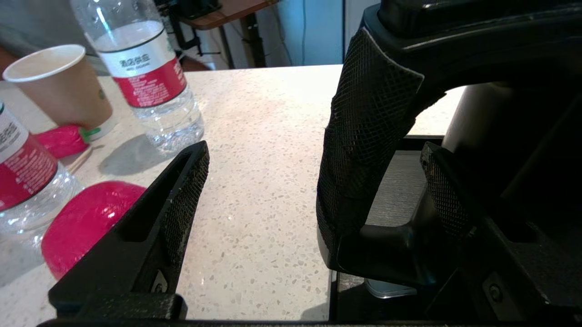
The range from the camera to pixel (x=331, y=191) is 110 mm.
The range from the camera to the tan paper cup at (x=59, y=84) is 307 mm.
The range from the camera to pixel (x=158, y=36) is 261 mm.
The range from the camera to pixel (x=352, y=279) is 207 mm.
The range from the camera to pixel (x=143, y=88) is 272 mm.
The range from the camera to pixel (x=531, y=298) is 64 mm.
